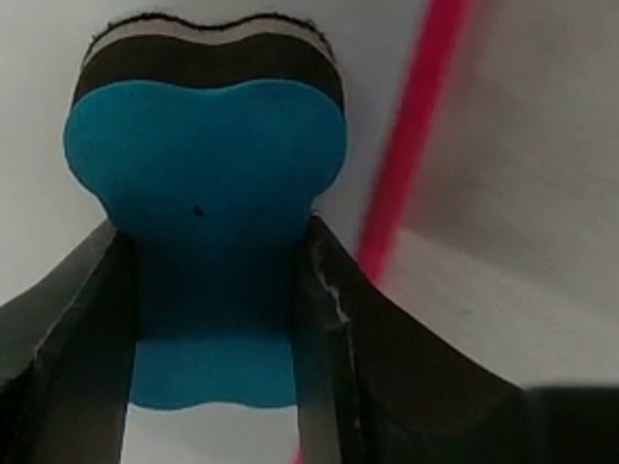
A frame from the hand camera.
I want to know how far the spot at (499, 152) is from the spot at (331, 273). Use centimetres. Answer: 4.1
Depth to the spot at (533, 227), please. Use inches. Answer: 5.7
